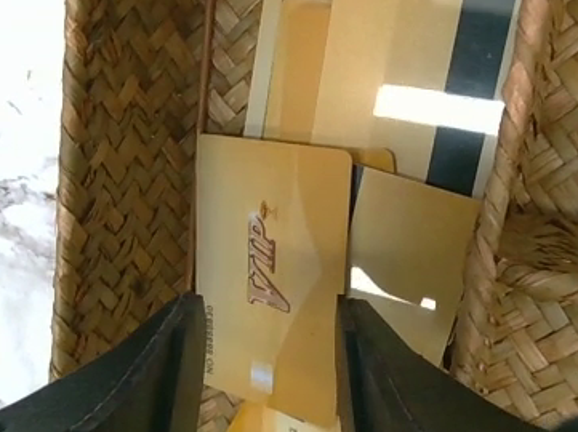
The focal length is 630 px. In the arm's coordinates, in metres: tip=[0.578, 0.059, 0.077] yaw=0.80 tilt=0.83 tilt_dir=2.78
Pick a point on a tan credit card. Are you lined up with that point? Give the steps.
Tan credit card: at (272, 200)
Going straight down, the gripper lands at: (327, 280)
Gap right in the picture ≈ -0.017 m
Gap up in the picture ≈ 0.023 m
Picture right, in the arm's axes = (cos(yaw), sin(yaw)) = (cos(0.80), sin(0.80)) = (0.697, 0.717)
Picture up, in the arm's axes = (-sin(yaw), cos(yaw)) = (-0.717, 0.697)
Move = gap right · picture right + gap up · picture up = -0.017 · (0.697, 0.717) + 0.023 · (-0.717, 0.697) = (-0.028, 0.004) m
New position = tip + move = (0.578, 0.059) + (-0.028, 0.004) = (0.550, 0.063) m
Length of the move = √((-0.028)² + 0.004²) = 0.028 m
Lined up (within 0.02 m)? 0.028 ≥ 0.02, so no
